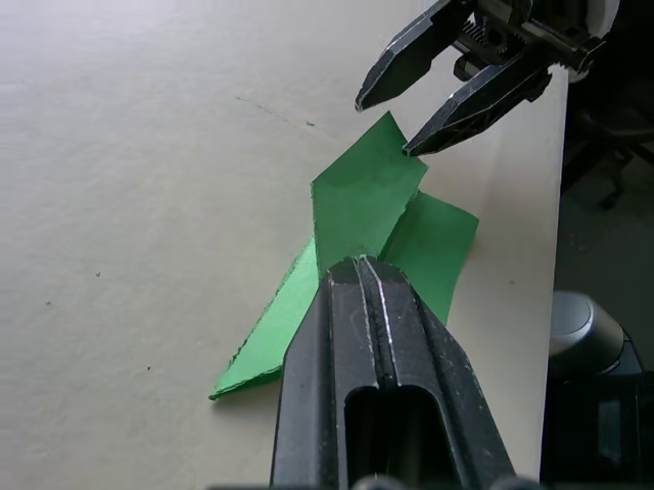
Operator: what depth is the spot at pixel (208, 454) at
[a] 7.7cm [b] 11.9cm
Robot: b
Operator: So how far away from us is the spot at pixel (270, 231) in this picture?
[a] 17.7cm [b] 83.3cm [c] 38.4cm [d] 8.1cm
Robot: a
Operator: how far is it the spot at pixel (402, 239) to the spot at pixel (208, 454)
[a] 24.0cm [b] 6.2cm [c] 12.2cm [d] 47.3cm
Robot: c
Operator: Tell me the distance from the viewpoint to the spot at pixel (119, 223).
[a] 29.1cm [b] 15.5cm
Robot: b
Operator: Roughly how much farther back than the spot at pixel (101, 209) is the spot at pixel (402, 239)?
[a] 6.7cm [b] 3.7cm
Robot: b
